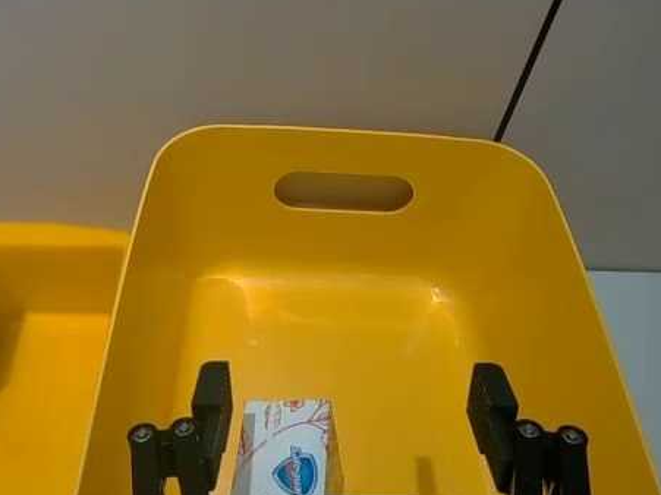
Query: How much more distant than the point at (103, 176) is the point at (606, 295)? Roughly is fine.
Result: 7cm
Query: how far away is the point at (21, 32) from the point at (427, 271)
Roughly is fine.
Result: 27cm
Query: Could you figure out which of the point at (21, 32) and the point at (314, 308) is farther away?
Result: the point at (314, 308)
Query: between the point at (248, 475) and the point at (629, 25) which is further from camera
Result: the point at (629, 25)
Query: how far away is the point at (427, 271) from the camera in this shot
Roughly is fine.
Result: 39cm
